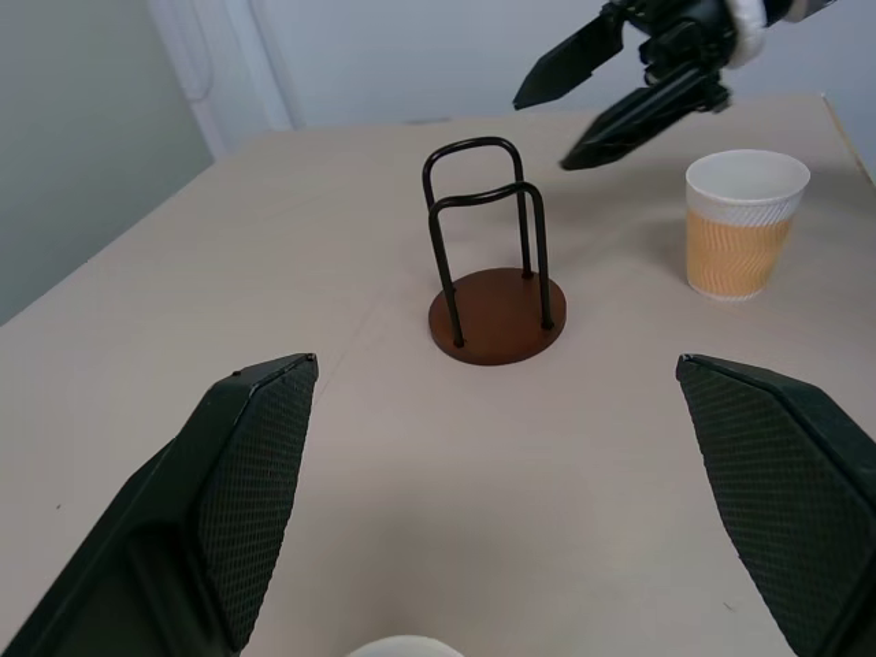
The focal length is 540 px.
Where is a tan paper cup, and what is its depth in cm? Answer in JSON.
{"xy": [741, 211], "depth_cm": 31.4}
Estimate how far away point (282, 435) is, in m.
0.084
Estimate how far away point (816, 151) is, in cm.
47.5
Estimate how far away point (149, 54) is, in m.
0.897
